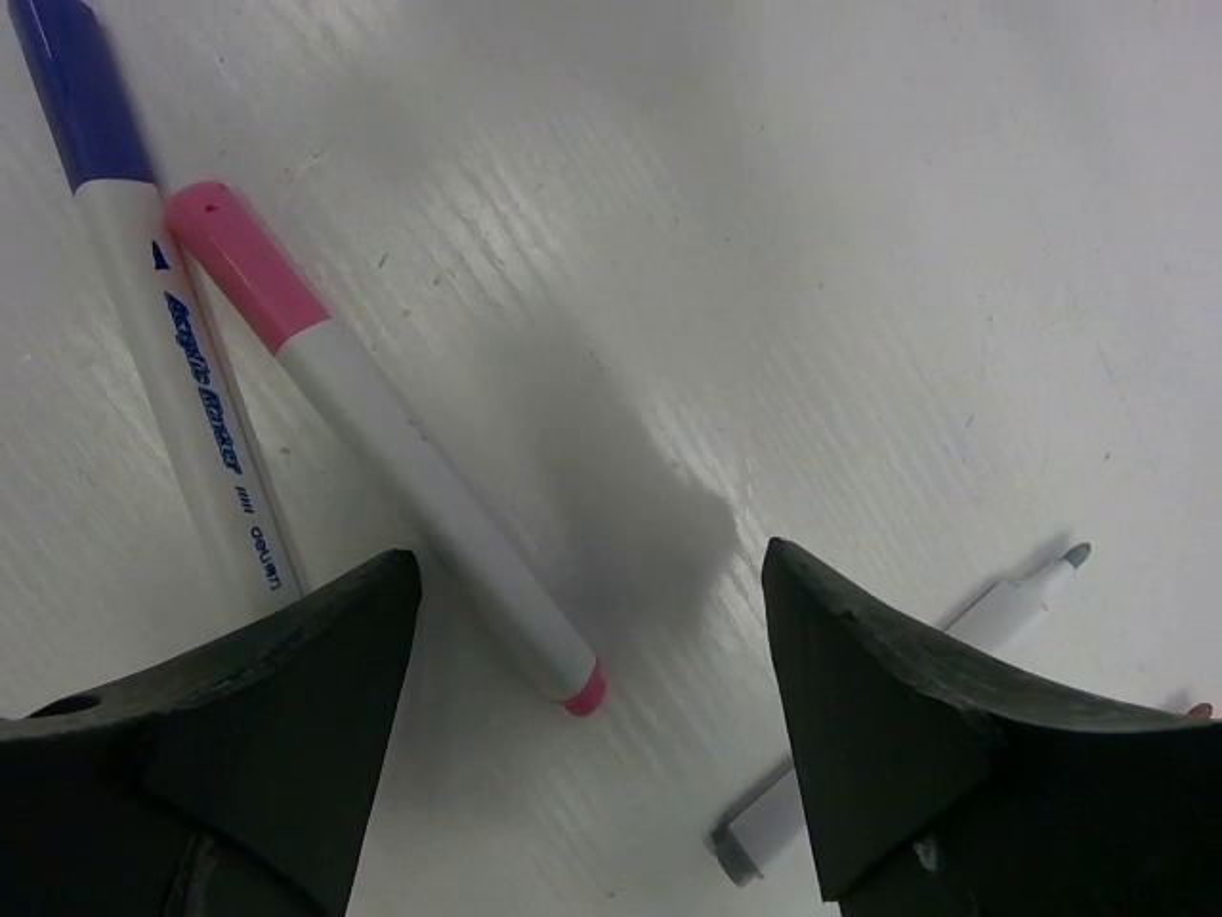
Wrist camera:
Question: Grasp planning: width of the pink cap at pixel (210, 218)? Answer in cm.
Answer: The estimated width of the pink cap at pixel (210, 218) is 1.2 centimeters.

Question: I'd like to know the distance between the pink cap at pixel (210, 218) and the dark blue cap at pixel (69, 58). Answer in cm.
Answer: Measured in 3D, the distance from the pink cap at pixel (210, 218) to the dark blue cap at pixel (69, 58) is 3.1 centimeters.

